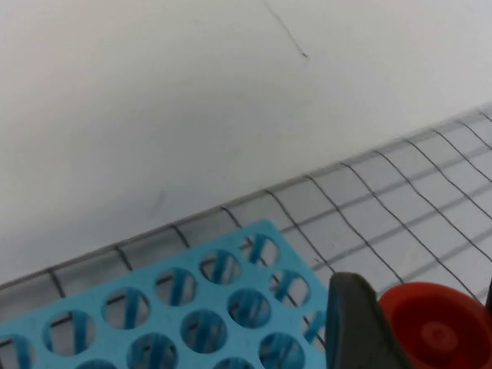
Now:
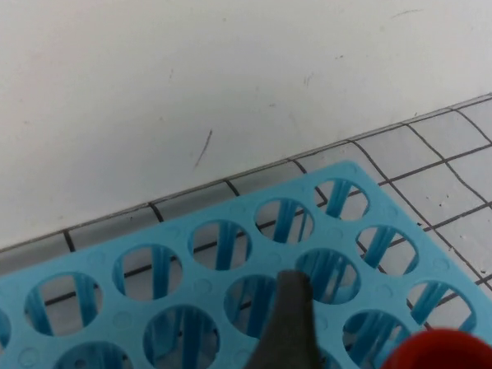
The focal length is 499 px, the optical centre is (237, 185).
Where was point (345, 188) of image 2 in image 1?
[261, 240]
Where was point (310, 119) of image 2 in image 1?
[239, 180]
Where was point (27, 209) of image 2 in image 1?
[23, 256]
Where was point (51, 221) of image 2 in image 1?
[38, 264]
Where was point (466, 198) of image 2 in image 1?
[352, 239]
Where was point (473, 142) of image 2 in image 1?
[359, 192]
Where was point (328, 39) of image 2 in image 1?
[252, 129]
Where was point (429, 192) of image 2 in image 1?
[325, 233]
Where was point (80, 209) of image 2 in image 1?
[61, 254]
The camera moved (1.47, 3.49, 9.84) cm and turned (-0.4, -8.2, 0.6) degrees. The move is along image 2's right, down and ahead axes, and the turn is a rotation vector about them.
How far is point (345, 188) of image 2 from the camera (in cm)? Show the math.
Match in image 1: (261, 240)
Lens distortion: small
With the camera's turn undone = (261, 240) rotated by (0.4, 8.2, -0.6) degrees = (334, 237)
Disparity in y = 237 - 188 = 49 px
Pixels from centre = 237 - 185 = 52 px
Depth = (focal length · move down - pixels from centre · move ahead) / disparity = (499 · 3.49 - 52 · 9.84) / 49 = (1741.51 - 511.68) / 49 = 1229.83 / 49 = 25.1 cm
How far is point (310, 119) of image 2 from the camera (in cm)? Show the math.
Match in image 1: (239, 180)
Lens distortion: small
With the camera's turn undone = (239, 180) rotated by (0.4, 8.2, -0.6) degrees = (311, 176)
Disparity in y = 176 - 119 = 57 px
Pixels from centre = 176 - 185 = -9 px
Depth = (focal length · move down - pixels from centre · move ahead) / disparity = (499 · 3.49 - (-9) · 9.84) / 57 = (1741.51 - (-88.56)) / 57 = 1830.07 / 57 = 32.1 cm
